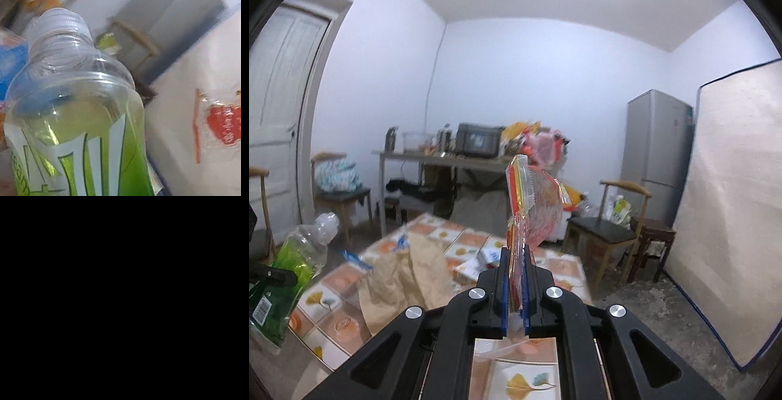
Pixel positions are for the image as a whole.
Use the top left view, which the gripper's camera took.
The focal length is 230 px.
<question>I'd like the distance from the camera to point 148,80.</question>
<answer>2.405 metres</answer>
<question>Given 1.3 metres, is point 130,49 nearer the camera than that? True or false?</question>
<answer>false</answer>
